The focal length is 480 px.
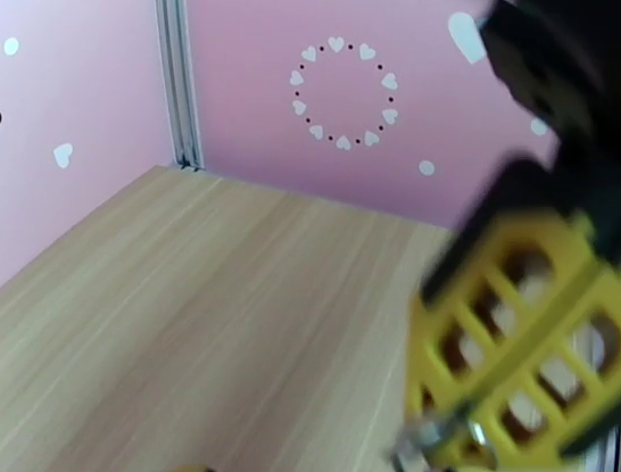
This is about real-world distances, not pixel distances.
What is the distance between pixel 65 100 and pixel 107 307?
313mm

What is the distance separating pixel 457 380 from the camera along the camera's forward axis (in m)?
0.092

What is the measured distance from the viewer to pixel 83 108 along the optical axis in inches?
24.84

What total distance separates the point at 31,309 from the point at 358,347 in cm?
39.4

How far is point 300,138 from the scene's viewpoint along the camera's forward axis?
2.447 ft

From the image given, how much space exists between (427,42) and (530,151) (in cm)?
19.9

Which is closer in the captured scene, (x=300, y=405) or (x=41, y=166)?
(x=300, y=405)

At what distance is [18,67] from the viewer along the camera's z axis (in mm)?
506

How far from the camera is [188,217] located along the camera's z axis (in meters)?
0.652

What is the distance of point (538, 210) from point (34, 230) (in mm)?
670

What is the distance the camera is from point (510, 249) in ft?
0.283

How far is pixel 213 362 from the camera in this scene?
44.0cm

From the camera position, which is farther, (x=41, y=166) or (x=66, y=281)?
(x=41, y=166)

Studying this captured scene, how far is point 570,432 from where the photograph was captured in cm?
7.5

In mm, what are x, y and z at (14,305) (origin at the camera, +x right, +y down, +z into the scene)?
(-377, 84, 511)

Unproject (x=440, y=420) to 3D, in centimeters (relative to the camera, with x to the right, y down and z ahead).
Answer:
(2.8, 3.9, 9.4)

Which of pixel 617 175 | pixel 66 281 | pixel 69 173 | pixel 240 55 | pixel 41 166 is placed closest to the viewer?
pixel 617 175

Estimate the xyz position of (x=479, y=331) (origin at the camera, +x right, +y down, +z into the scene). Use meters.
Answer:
(0.033, 0.019, 0.090)

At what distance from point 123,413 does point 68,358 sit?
0.343 feet

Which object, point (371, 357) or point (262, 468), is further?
point (371, 357)

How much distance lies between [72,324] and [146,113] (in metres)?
0.410

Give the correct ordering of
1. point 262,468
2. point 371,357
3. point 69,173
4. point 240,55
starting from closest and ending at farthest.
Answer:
point 262,468
point 371,357
point 69,173
point 240,55

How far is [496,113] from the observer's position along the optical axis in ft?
1.905
